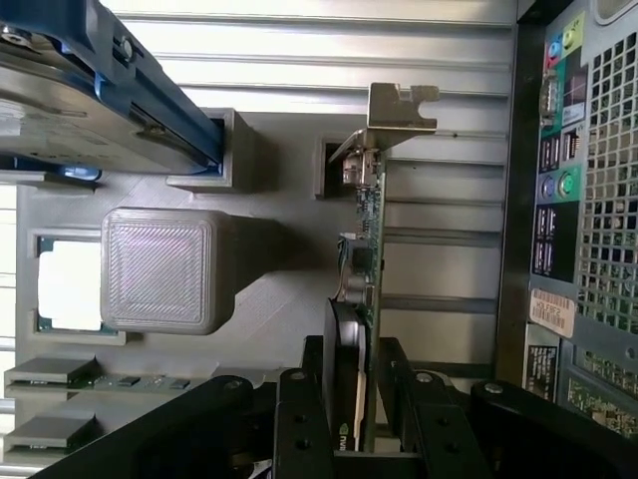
Q1. From the camera, how far is the surface at x=542, y=424 in centimeters? Digits only.
A1. 8.6

Q2. What's the distance to the surface at x=167, y=279 from the camera position in centimeters? Digits only.
A2. 8.6

Q3. What's the distance to the surface at x=605, y=208 from the camera position in centimeters? Digits only.
A3. 15.6

Q4. Hey, which is nearer the camera, the surface at x=116, y=81 or the surface at x=578, y=83?
A4. surface at x=116, y=81

Q5. Camera distance of the surface at x=305, y=397 in centimeters? Digits only.
A5. 9.7

